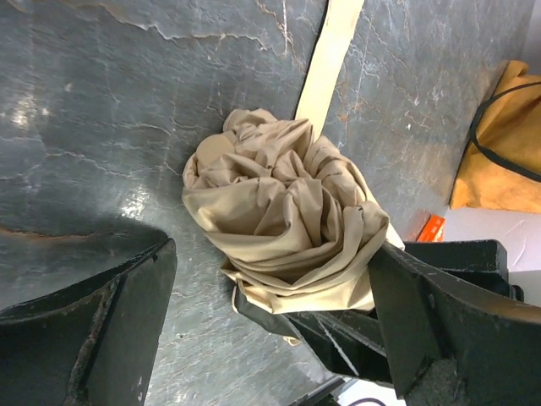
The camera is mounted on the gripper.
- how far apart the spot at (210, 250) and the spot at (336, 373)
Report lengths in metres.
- 0.111 m
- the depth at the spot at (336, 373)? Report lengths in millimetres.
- 204 mm
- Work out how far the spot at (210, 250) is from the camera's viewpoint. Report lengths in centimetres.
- 17.5 cm
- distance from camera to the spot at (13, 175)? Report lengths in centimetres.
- 9.4 cm
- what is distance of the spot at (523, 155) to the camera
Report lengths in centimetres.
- 52.7 cm
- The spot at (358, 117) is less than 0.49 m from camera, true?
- yes
